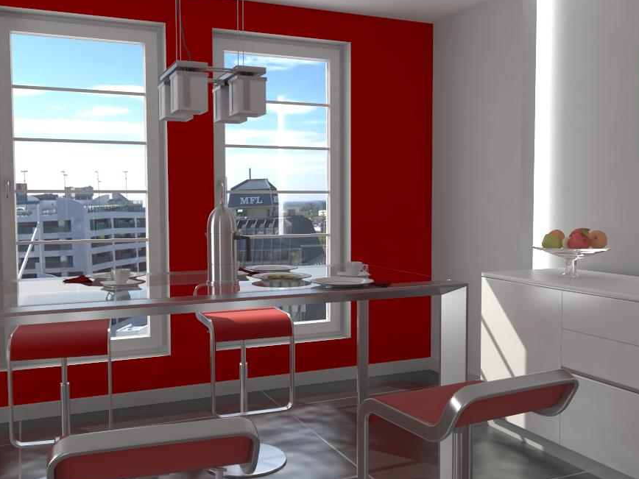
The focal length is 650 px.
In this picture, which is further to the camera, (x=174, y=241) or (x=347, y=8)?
(x=347, y=8)

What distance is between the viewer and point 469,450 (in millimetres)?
2034

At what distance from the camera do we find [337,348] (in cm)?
468

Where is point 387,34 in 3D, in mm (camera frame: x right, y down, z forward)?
(490, -1476, 4719)

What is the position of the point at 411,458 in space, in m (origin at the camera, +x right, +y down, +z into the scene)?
(0.46, 1.09, 3.27)

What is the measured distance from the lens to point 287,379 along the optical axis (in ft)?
14.8

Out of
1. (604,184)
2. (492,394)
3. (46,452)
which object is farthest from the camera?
(604,184)

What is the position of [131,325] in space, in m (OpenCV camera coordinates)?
(-1.21, 0.56, 4.19)

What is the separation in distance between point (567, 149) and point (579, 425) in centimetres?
171

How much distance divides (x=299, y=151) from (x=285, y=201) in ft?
1.23

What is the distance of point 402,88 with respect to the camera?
4.79m

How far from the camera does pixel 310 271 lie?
8.68 ft

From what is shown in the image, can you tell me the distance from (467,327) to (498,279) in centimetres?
140

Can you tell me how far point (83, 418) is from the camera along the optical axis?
3854 mm

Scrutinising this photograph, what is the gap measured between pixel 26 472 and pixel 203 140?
2.17 m

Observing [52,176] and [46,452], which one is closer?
[46,452]

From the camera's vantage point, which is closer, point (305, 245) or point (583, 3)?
point (583, 3)

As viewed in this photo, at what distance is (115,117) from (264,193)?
109cm

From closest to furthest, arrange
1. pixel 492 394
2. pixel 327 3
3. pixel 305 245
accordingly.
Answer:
1. pixel 492 394
2. pixel 327 3
3. pixel 305 245

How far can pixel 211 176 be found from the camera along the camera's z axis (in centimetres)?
423

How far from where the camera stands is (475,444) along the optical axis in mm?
3466

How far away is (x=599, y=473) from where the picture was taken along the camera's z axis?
10.0 ft

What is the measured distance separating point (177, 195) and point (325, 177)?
1.12m
